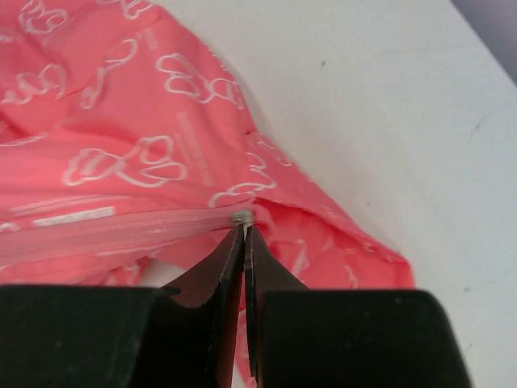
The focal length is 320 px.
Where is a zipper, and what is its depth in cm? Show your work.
Pixel: (133, 232)
Endpoints: (123, 214), (128, 251)
Size in pixels = √((128 - 123)² + (251 - 214)²) = 37 px
Actual size ≈ 2.1 cm
Depth = focal length · actual size / size in pixels = 320 · 2.1 / 37 = 18.2 cm
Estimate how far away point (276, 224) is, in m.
0.220
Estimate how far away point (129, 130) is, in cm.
21.0
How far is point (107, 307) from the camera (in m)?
0.032
